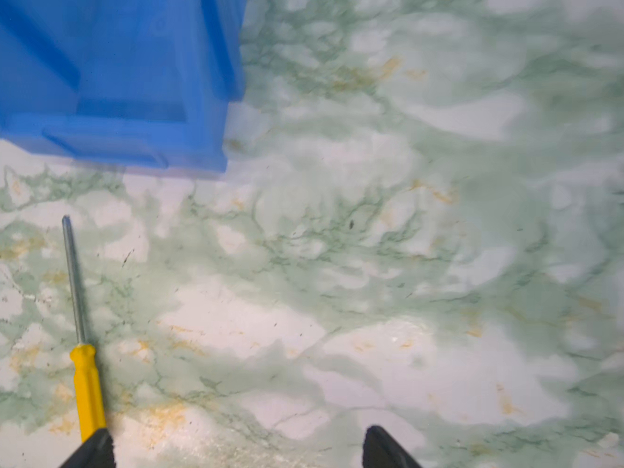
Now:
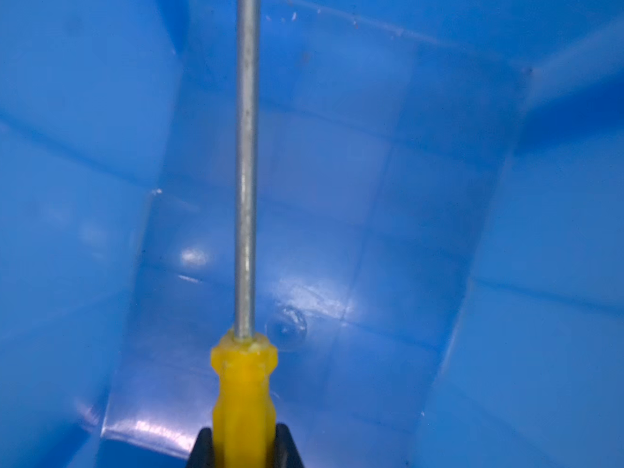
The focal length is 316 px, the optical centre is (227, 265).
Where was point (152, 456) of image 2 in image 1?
[91, 105]
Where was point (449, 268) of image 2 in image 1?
out of view
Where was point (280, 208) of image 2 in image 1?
out of view
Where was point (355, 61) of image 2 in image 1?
out of view
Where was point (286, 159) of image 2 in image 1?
out of view
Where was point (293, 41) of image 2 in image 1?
out of view
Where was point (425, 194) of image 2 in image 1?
out of view
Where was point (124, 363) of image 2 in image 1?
[77, 61]
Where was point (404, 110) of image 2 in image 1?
out of view
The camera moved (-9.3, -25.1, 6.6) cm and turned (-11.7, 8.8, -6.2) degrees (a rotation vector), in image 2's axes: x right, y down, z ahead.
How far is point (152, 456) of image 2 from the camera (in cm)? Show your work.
Match in image 1: (91, 105)
Lens distortion: small, but non-square pixels can throw off triangulation
Depth by eye: about 13.3 cm
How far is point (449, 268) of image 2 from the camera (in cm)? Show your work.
Match in image 1: out of view, so can't triangulate
Depth by eye: about 12.0 cm
